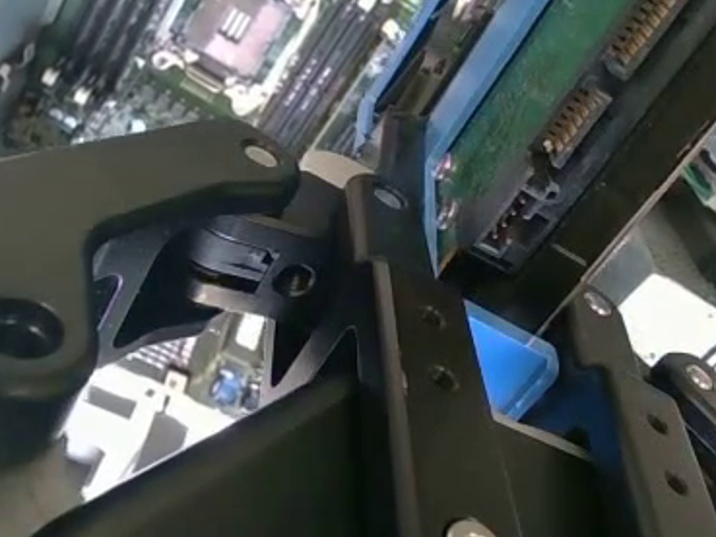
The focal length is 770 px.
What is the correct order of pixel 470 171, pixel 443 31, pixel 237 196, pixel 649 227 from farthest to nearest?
pixel 649 227 → pixel 443 31 → pixel 470 171 → pixel 237 196

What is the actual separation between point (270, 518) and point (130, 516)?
0.039 ft

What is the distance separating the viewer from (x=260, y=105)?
0.512 metres

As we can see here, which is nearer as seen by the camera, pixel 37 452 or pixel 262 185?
pixel 37 452

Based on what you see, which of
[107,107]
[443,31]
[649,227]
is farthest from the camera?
[107,107]

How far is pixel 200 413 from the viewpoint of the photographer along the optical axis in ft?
1.480

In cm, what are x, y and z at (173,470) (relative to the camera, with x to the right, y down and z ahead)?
(-1.6, 1.8, 7.2)

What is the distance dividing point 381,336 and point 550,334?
0.049 meters

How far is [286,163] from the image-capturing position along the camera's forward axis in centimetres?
11.1

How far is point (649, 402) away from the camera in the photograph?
0.100 metres

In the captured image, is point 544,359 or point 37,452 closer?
point 37,452

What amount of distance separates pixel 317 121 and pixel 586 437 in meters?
0.435

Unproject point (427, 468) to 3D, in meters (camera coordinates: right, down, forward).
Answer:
(0.007, 0.019, 0.073)

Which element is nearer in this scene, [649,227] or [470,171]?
[470,171]

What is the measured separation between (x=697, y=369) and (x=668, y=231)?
360 mm

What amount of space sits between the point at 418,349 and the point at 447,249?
4.3 centimetres

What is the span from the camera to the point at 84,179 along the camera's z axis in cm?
8.9

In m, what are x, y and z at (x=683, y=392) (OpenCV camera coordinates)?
(0.049, 0.019, 0.114)

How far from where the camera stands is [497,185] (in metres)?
0.122

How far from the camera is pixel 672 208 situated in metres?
0.469

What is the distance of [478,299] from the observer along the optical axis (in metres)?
0.127

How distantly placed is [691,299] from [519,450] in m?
0.344

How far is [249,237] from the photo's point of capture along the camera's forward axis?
0.106m
